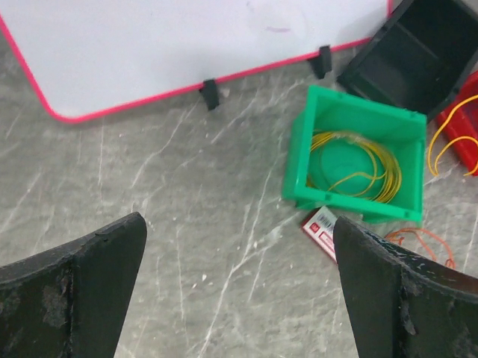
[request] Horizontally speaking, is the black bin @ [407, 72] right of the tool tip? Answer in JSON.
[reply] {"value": true}
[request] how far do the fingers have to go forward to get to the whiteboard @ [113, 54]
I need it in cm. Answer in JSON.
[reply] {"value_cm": 22.5}
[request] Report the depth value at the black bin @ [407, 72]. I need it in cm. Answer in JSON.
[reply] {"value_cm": 46.8}
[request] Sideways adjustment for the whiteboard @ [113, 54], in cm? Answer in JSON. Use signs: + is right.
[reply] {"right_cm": -13.7}
